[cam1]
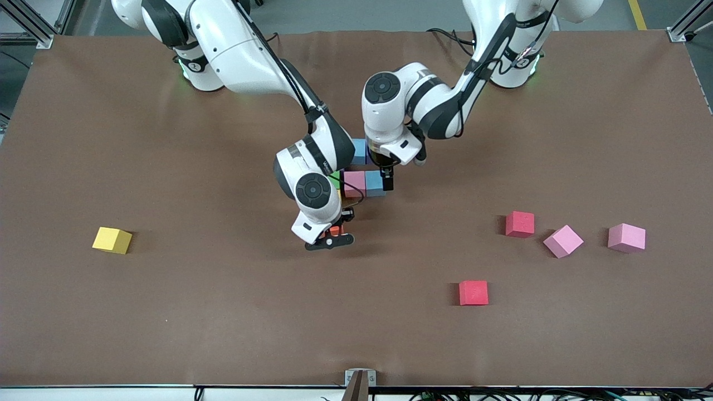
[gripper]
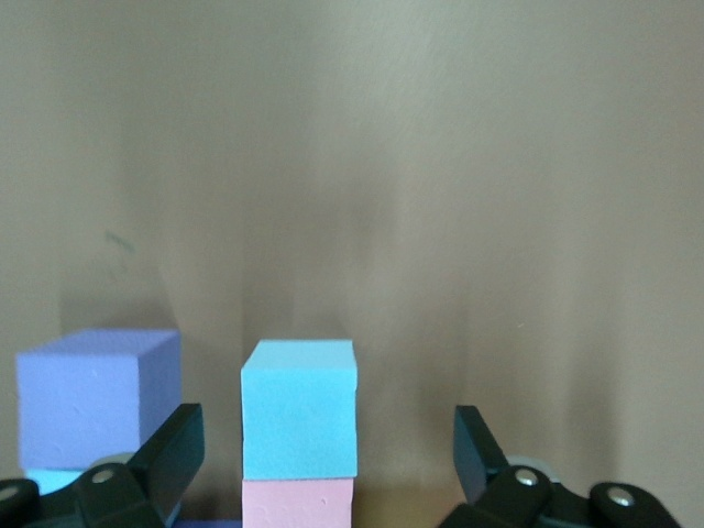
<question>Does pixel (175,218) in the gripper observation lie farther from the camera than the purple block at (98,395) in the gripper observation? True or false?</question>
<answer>True.</answer>
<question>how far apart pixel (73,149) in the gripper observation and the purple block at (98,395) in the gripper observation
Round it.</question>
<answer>About 0.15 m, straight-line.</answer>
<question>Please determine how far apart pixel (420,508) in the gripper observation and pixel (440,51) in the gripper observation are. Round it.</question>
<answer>About 0.30 m apart.</answer>
